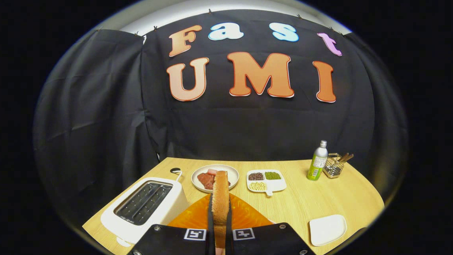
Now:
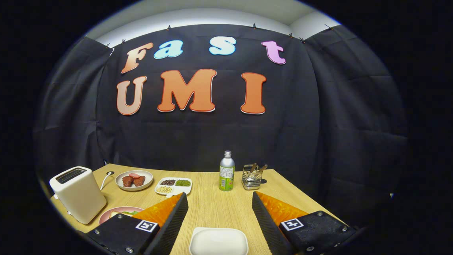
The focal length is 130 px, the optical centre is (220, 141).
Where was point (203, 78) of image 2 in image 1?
[278, 62]
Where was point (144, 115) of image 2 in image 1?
[211, 100]
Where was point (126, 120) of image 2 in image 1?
[185, 107]
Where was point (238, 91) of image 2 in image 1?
[312, 79]
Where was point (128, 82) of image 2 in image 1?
[182, 65]
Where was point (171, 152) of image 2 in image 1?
[245, 140]
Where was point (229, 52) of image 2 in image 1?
[294, 38]
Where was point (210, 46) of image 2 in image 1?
[272, 31]
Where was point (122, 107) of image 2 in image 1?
[179, 92]
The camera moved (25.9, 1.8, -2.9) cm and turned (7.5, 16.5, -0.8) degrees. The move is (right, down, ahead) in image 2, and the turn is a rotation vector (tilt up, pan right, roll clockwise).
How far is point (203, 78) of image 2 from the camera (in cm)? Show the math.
In image 1: (278, 62)
Lens distortion: too large to triangulate
Depth ~ 71.7 cm
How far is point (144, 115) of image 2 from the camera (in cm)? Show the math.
In image 1: (211, 100)
Lens distortion: too large to triangulate
Depth ~ 77.7 cm
